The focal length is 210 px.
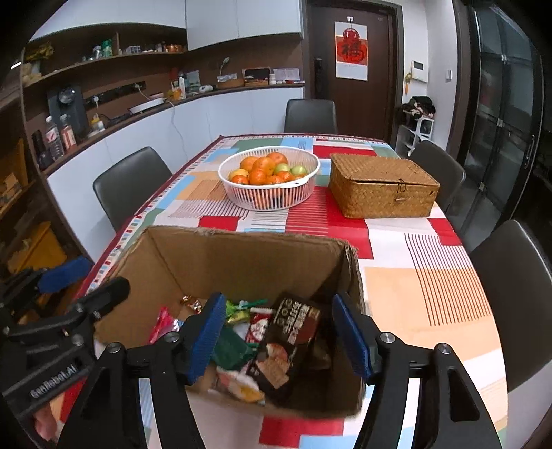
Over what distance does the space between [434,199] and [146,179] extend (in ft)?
3.305

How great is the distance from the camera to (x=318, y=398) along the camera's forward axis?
0.599 feet

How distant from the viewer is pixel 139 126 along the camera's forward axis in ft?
3.000

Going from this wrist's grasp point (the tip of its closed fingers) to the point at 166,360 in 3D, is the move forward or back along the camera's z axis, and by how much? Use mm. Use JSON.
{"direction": "back", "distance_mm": 72}

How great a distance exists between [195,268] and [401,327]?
294 millimetres

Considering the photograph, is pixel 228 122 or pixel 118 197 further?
pixel 228 122

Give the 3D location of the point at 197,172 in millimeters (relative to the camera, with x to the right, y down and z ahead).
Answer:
(-280, -223, 669)

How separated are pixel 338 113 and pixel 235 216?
2023 mm

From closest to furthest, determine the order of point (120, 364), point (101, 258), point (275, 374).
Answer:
point (120, 364)
point (275, 374)
point (101, 258)

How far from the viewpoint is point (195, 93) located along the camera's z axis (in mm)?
1507

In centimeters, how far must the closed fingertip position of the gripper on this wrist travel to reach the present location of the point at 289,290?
11.4

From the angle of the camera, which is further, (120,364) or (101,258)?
(101,258)

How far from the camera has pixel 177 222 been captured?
1.478ft

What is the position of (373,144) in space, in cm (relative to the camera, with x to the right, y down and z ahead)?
(43.3, -42.7, 83.8)

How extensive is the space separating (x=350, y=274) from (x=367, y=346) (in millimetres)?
102

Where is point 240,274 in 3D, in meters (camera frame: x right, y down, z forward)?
(-0.044, 0.041, 0.235)

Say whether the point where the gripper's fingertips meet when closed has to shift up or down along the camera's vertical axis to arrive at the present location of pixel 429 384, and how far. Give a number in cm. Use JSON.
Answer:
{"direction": "down", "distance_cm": 1.9}

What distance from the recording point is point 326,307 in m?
0.211

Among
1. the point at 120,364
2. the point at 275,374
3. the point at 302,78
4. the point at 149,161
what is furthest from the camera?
the point at 302,78

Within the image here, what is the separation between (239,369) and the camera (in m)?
0.194

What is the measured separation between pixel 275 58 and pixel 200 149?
1.101 m

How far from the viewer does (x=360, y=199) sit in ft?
1.337

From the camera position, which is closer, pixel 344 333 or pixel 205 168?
pixel 344 333

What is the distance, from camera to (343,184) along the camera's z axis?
1.410ft

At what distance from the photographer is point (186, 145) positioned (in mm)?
1422

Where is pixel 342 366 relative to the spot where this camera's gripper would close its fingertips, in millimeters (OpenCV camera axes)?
(51, 71, 19)

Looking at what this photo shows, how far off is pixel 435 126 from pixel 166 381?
2203 mm
